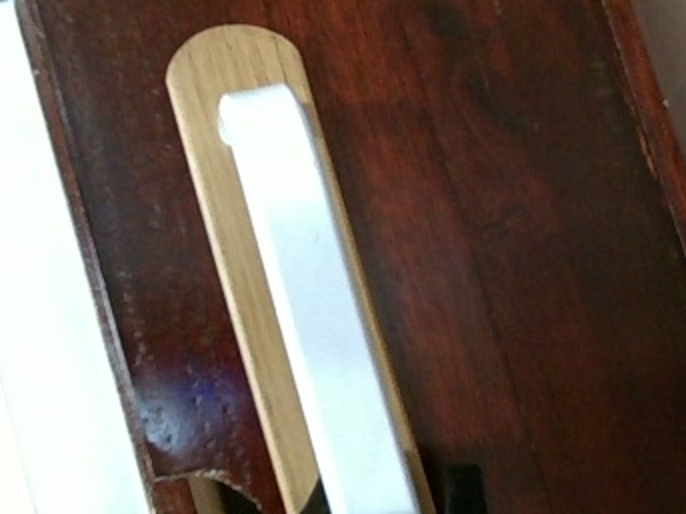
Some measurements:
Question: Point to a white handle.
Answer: (315, 333)

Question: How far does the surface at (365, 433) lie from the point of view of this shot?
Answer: 13.6 cm

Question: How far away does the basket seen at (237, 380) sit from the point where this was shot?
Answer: no basket in view

